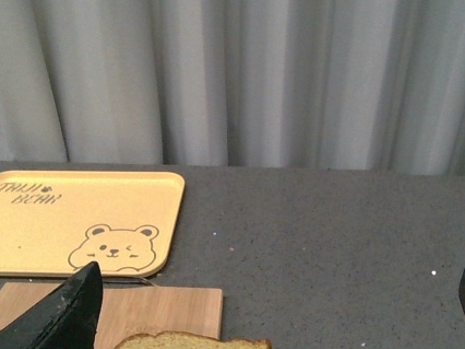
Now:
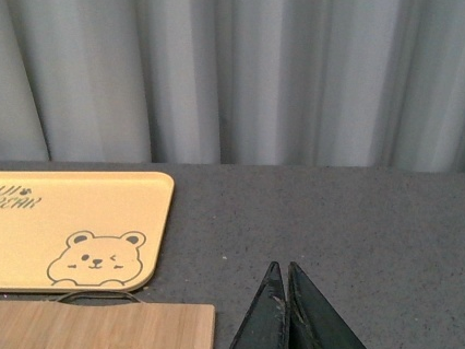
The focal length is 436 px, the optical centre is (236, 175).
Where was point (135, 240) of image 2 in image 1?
[149, 232]
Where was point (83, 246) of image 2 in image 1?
[101, 238]
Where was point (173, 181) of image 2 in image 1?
[183, 180]
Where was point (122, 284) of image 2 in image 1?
[137, 271]
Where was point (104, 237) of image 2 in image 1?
[120, 230]
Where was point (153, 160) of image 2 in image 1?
[165, 161]
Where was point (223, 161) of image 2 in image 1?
[230, 163]
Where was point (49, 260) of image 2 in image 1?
[70, 250]
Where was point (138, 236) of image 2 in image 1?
[151, 229]
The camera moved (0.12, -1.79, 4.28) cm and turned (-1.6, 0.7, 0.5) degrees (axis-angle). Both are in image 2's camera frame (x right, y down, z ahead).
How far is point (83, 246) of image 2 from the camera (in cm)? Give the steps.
Same point in image 1: (101, 238)
Lens distortion: small
Corrected for the turn = (101, 238) rotated by (1.6, -0.7, -0.5) degrees = (96, 227)
Shift in y = 227 - 246 = -19 px
Pixels from centre = 227 - 175 = 52 px
Depth = (focal length * move down - pixels from centre * move ahead) / shift = (436 * (-1.79) - 52 * 4.28) / (-19) = (-780.44 - 222.56) / (-19) = -1003 / (-19) = 52.8 cm
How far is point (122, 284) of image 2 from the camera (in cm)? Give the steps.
Same point in image 1: (137, 271)
Lens distortion: small
Corrected for the turn = (137, 271) rotated by (1.6, -0.7, -0.5) degrees = (133, 259)
Shift in y = 259 - 284 = -25 px
Pixels from centre = 259 - 175 = 84 px
Depth = (focal length * move down - pixels from centre * move ahead) / shift = (436 * (-1.79) - 84 * 4.28) / (-25) = (-780.44 - 359.52) / (-25) = -1139.96 / (-25) = 45.6 cm
